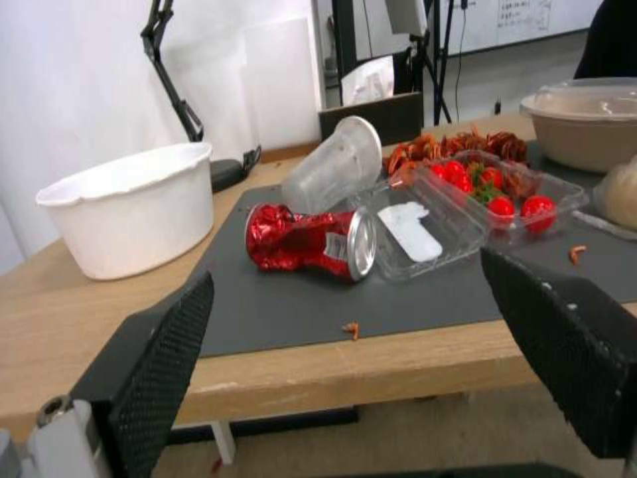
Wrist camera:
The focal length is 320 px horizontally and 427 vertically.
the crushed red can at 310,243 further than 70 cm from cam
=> no
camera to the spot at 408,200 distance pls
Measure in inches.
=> 17.1 in
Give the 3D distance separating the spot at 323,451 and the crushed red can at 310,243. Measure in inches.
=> 34.6 in
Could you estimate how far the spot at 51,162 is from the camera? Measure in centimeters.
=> 86.7 cm
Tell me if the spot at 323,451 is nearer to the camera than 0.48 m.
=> no
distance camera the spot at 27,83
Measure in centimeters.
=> 80.6 cm
